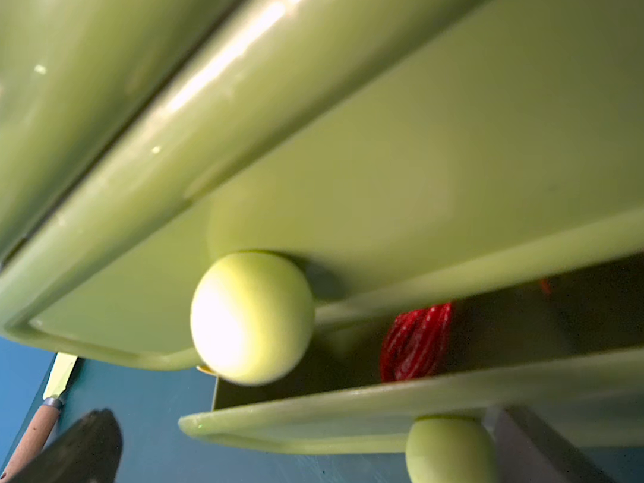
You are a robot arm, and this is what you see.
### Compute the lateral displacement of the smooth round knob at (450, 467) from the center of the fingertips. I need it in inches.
right 1.5

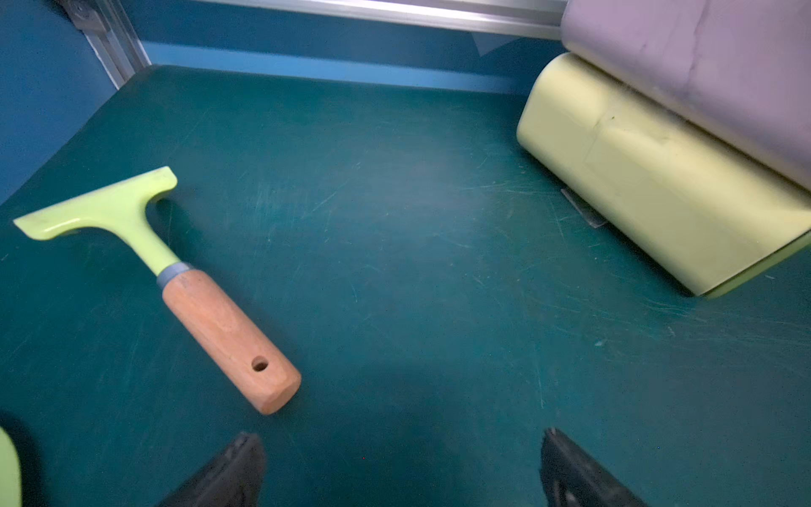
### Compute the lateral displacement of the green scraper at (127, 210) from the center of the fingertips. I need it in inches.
left 6.4

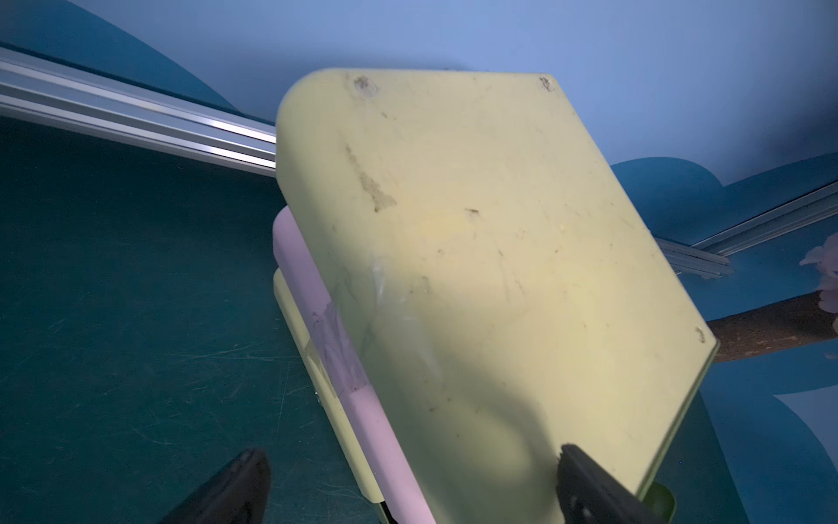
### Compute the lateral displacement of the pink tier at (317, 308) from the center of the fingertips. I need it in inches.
left 2.2

